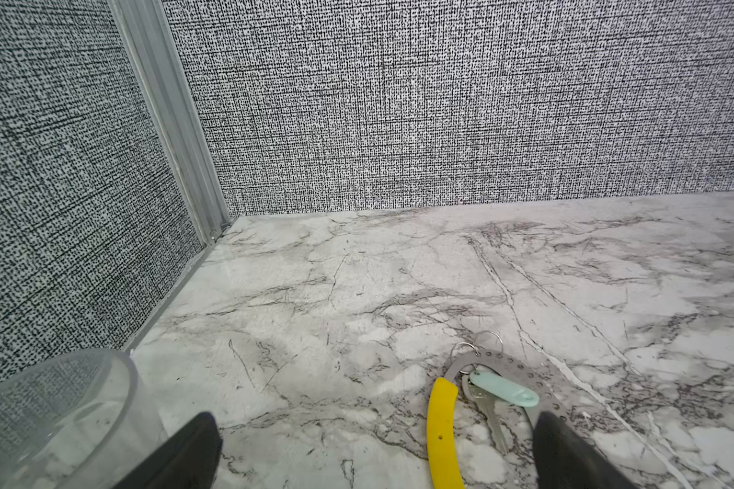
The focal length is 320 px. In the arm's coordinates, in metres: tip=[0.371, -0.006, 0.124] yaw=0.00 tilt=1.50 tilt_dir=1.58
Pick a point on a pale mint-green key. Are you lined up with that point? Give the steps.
Pale mint-green key: pixel (506, 390)
Going straight down, the gripper lands: below the image
Error right in the image ≈ 0.089 m
Error up in the image ≈ 0.090 m
Image right, in the arm's axes = (cos(yaw), sin(yaw)) = (cos(0.00), sin(0.00)) = (1.000, 0.000)
Image up, in the arm's axes = (-sin(yaw), cos(yaw)) = (0.000, 1.000)
Move = error right × image right + error up × image up = 0.089 × (1.000, 0.000) + 0.090 × (0.000, 1.000) = (0.089, 0.090) m
Target = tip + move = (0.371, -0.006) + (0.089, 0.090) = (0.460, 0.084) m
Length of the move = √(0.089² + 0.090²) = 0.127 m
Lined up (within 0.02 m)? 0.127 ≥ 0.02, so no
